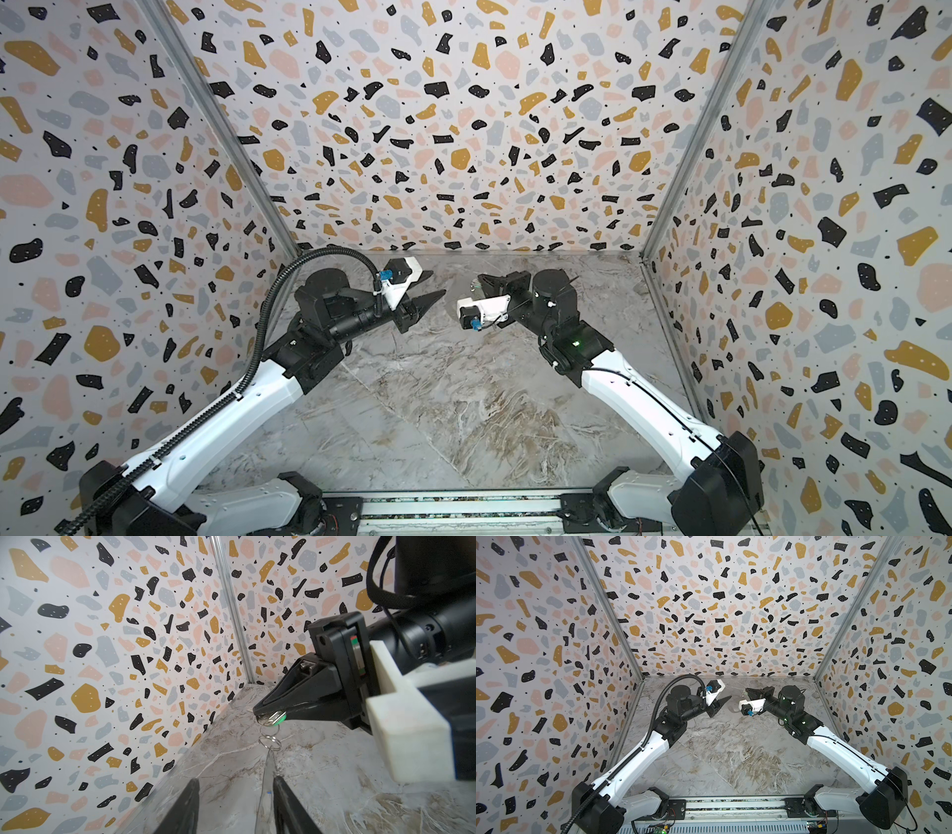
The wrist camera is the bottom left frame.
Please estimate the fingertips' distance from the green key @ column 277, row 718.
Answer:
75 mm
